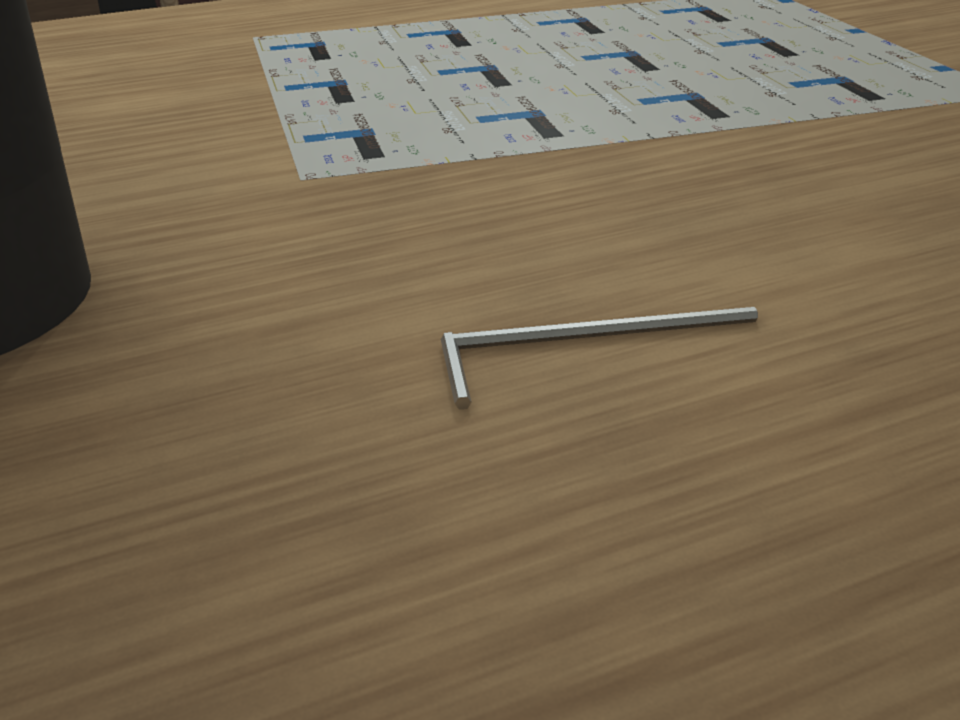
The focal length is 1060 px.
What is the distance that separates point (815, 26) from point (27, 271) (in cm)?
42.2

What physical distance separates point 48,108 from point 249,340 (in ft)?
0.272

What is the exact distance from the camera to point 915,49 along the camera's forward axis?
1.660 ft

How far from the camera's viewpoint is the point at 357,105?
453 mm

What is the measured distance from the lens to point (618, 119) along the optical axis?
429mm

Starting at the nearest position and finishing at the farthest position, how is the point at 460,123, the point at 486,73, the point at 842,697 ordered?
the point at 842,697, the point at 460,123, the point at 486,73

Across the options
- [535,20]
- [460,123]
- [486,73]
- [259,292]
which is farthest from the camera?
[535,20]

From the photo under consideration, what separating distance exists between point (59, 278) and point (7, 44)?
0.063 meters

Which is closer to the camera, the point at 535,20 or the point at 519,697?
the point at 519,697

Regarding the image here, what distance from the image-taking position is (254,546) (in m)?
0.212

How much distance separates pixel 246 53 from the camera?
1.736 feet

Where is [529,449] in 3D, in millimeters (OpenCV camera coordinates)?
(11, 20, 238)

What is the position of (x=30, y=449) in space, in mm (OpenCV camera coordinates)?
(-103, 20, 243)

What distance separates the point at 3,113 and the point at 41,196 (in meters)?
0.025

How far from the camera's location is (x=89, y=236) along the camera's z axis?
0.344 meters

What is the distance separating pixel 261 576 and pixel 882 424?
14.2cm

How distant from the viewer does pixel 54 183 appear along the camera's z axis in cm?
28.7

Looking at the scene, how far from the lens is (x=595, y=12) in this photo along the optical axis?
22.95 inches

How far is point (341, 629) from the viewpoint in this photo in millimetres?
192

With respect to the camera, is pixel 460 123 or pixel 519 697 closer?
pixel 519 697

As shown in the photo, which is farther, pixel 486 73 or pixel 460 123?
pixel 486 73

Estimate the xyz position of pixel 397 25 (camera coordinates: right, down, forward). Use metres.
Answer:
(-0.044, -0.179, 0.569)

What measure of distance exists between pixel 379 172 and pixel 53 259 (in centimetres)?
13.2
